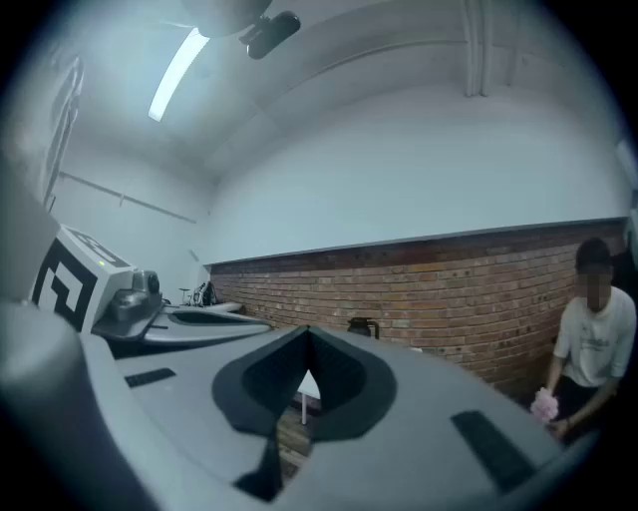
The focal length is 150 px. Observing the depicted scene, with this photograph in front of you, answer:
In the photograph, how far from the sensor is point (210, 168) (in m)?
2.280

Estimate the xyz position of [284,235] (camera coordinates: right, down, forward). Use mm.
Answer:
(-248, -174, 1273)

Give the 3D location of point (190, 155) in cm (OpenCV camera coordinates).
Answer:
(-214.7, -175.5, 191.2)

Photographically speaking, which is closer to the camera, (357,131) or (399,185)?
(399,185)

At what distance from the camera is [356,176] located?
40.85 inches

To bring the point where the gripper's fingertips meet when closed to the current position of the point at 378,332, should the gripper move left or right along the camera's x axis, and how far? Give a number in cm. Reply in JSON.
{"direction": "right", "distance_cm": 37.2}

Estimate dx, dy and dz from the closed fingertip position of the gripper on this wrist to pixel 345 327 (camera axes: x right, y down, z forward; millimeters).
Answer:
(232, 459, 886)

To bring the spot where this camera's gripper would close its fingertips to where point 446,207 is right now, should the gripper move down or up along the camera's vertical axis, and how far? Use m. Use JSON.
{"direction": "up", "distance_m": 0.337}

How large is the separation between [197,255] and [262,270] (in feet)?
4.920

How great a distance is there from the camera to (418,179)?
805 mm

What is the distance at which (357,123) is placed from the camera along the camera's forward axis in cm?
113.8

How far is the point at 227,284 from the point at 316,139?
205.9 centimetres

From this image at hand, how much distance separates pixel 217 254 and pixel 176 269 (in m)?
0.785

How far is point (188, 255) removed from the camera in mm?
2004

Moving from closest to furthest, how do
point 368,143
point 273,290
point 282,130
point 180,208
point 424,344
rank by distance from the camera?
point 424,344 < point 368,143 < point 273,290 < point 282,130 < point 180,208

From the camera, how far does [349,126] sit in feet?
3.857

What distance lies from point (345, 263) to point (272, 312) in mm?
830

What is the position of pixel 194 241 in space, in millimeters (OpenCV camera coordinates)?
(-1963, -237, 2120)

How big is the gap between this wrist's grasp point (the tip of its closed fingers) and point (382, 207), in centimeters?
98.2

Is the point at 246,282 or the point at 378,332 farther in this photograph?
the point at 246,282

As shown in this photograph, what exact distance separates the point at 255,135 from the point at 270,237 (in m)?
1.685

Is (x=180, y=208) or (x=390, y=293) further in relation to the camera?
(x=180, y=208)

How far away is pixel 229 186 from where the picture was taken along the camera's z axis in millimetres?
2172

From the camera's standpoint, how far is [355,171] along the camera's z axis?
1049 mm

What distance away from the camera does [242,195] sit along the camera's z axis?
1845mm

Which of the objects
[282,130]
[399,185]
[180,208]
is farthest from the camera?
[180,208]

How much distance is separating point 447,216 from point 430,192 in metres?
0.185
